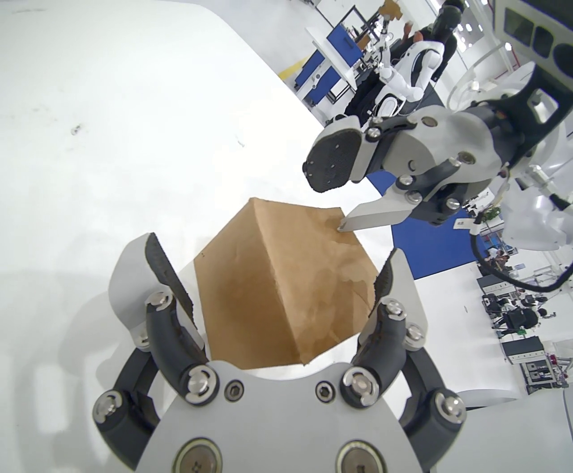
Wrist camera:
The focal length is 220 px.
closest to lens, point 416,142 or point 77,308: point 77,308
point 63,297 camera depth (cm): 10.4
point 366,231 camera depth (cm): 39.2
